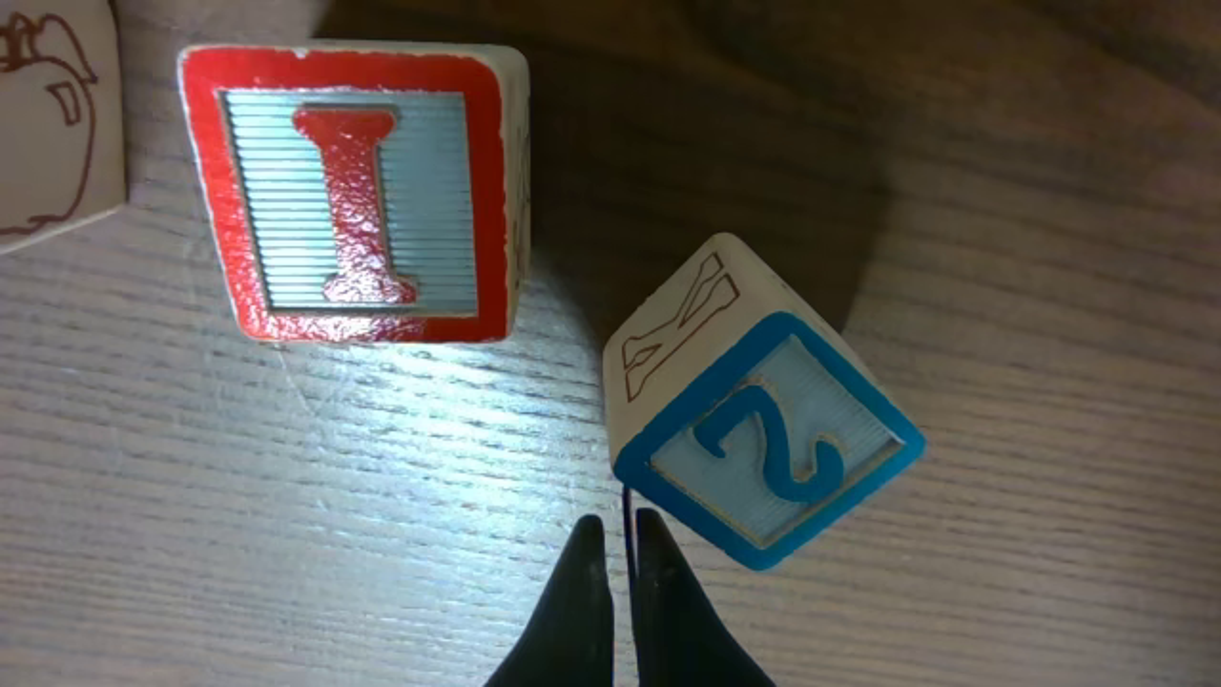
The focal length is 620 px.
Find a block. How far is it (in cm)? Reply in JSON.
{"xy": [760, 432], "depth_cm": 7.6}
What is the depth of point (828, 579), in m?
0.127
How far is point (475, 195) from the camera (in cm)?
6.1
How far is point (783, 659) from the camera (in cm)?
13.7
